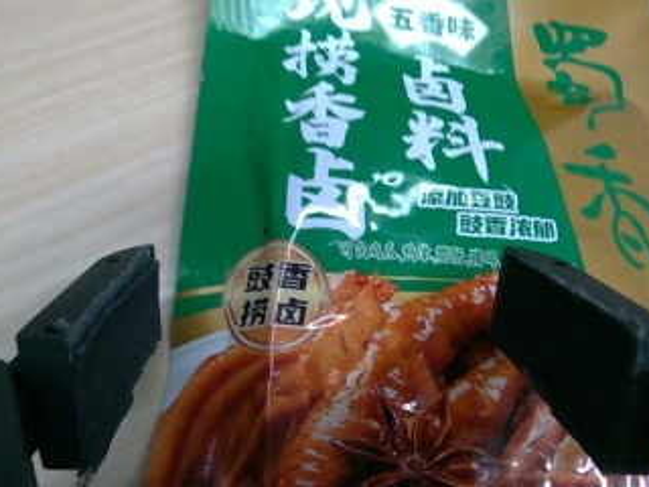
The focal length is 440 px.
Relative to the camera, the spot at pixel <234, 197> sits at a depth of 12cm.
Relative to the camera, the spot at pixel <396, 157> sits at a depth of 13cm.
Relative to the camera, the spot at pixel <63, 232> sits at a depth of 11cm.
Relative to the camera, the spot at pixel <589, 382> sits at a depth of 7cm.
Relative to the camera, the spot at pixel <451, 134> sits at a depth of 14cm.
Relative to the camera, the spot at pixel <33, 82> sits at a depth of 13cm.
